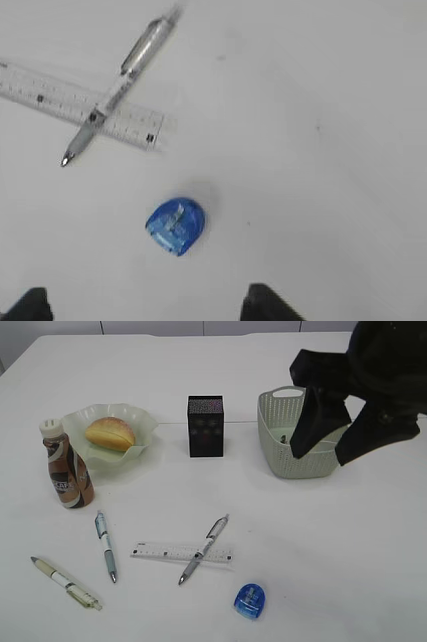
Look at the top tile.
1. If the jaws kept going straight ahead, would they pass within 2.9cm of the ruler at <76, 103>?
no
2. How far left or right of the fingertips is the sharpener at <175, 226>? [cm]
2.7cm right
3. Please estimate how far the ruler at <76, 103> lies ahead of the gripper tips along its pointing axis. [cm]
about 28.3cm
